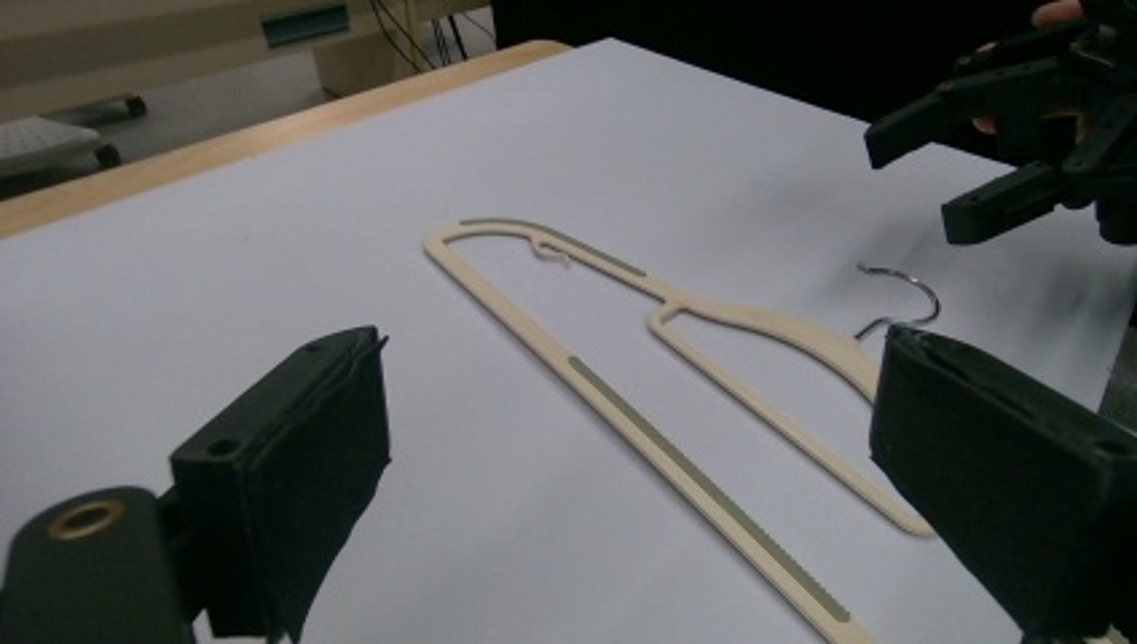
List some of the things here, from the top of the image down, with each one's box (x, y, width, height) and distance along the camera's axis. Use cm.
1. beige clothes hanger: [426, 220, 448, 424], 20.2 cm
2. beige clothes hanger: [426, 220, 507, 317], 28.3 cm

